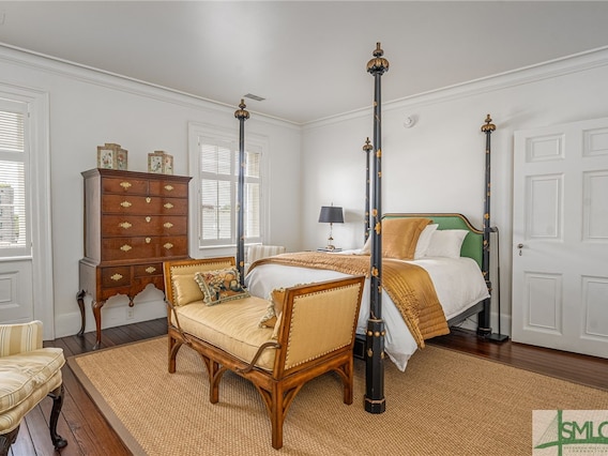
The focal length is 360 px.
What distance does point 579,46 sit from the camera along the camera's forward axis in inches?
129

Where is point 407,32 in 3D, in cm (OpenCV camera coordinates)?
(85, -161, 301)

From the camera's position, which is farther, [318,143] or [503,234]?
[318,143]

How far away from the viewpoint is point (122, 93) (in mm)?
4097

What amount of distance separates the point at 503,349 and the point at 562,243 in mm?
1140

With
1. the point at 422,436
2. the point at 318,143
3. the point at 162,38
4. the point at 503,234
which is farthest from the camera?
the point at 318,143

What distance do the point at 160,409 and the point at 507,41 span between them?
396 centimetres

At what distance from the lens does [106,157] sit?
367 centimetres

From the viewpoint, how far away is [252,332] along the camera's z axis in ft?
7.03

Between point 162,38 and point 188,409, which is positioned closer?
point 188,409

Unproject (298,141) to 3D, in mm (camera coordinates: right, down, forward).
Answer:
(-100, -1440, 6069)

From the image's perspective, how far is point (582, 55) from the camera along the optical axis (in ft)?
11.2

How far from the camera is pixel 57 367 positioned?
1944 millimetres

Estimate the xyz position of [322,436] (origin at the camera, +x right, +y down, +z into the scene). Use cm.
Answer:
(10, 117, 205)

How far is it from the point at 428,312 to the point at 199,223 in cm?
315

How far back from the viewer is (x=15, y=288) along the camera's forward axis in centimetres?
347

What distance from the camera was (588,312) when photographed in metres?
3.33

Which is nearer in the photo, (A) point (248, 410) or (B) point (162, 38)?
(A) point (248, 410)

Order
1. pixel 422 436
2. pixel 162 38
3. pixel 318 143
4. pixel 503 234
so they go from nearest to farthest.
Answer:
pixel 422 436 → pixel 162 38 → pixel 503 234 → pixel 318 143

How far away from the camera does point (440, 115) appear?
441cm

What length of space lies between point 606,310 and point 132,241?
4.49 metres

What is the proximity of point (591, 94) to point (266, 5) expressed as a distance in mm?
3106

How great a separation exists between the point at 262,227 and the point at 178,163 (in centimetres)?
161
